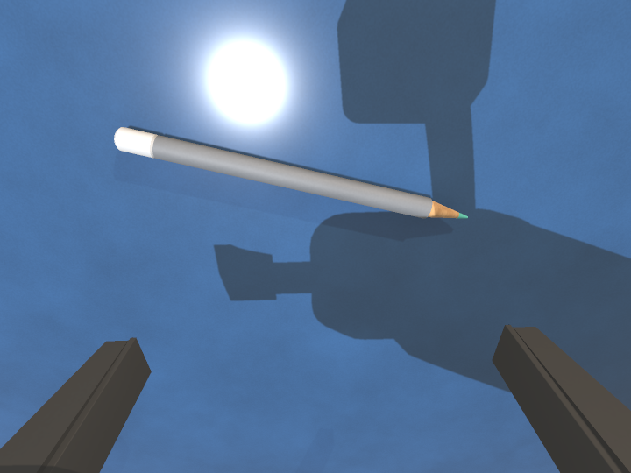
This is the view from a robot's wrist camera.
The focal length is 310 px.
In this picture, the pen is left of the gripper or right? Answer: left
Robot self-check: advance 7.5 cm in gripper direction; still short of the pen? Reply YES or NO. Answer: NO
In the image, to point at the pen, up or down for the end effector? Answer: up
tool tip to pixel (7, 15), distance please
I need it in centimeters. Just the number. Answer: 14.9
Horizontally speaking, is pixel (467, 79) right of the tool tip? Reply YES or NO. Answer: YES
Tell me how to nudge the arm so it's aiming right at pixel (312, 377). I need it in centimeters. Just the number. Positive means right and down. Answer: [-0.3, 8.8]
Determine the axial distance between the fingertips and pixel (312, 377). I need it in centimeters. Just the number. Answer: 5.5
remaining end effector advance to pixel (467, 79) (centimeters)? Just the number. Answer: 6.2
